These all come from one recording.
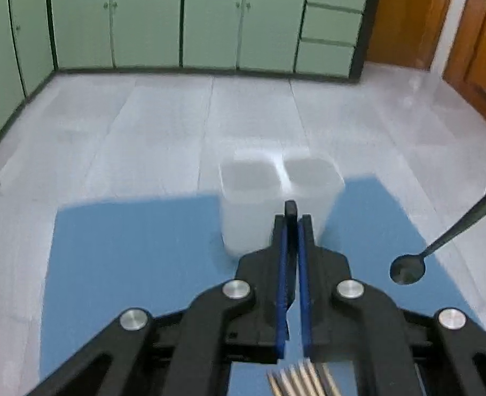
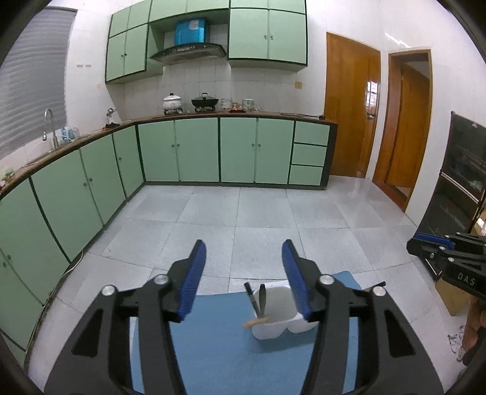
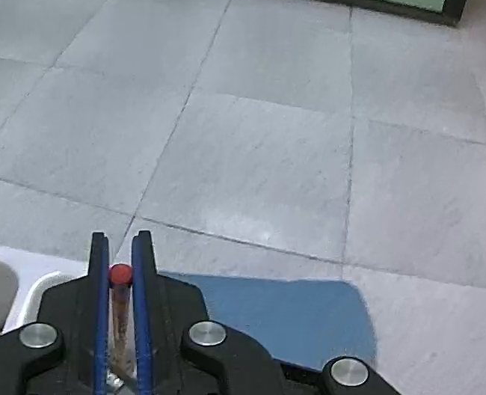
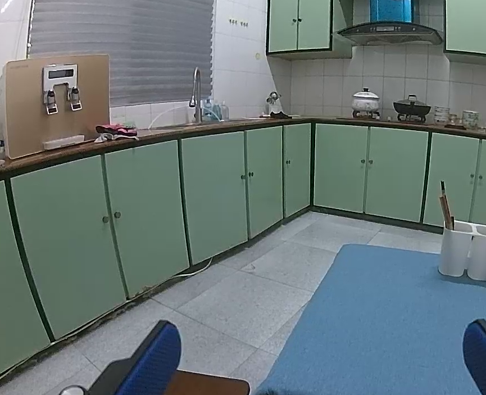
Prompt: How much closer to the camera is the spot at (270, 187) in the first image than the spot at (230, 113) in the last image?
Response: 2.364 m

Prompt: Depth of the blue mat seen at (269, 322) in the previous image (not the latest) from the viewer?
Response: 0.391 m

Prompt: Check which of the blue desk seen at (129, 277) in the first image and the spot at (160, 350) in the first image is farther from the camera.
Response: the blue desk seen at (129, 277) in the first image

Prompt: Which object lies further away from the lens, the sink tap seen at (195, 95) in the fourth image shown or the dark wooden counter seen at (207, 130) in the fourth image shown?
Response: the sink tap

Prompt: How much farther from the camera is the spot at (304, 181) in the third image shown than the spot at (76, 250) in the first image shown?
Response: 0.731 m

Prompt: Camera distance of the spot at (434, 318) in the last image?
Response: 0.569 m

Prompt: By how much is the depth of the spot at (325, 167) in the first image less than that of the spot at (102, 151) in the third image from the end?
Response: 0.800 m

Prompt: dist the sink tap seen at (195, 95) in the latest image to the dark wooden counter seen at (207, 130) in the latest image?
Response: 0.597 m

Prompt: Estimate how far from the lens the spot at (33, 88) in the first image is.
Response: 1.692 m

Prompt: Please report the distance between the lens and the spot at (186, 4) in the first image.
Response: 1.692 m

